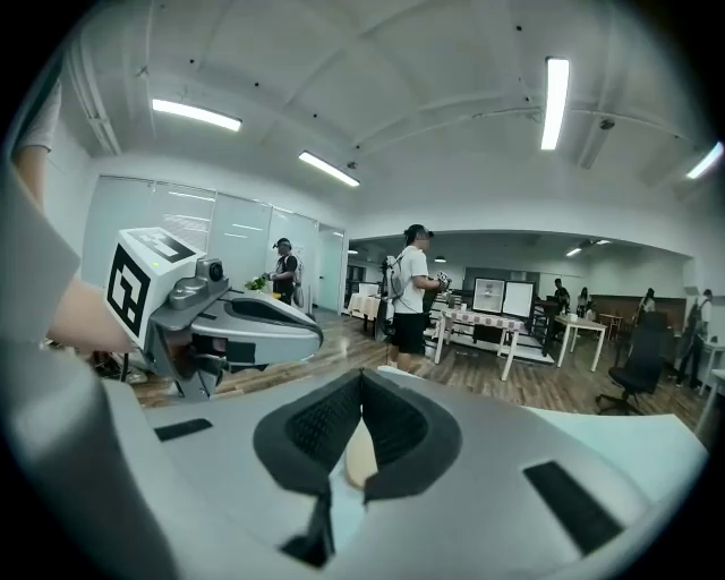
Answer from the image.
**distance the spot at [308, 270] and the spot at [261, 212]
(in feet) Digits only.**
5.2

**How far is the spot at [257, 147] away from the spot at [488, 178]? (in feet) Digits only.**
14.2

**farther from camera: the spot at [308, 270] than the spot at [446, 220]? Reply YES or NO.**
YES

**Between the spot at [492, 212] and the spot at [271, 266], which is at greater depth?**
spot at [271, 266]

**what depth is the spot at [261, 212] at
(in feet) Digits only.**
9.2

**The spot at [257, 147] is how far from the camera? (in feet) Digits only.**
8.0

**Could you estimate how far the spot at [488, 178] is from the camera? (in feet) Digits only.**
7.7

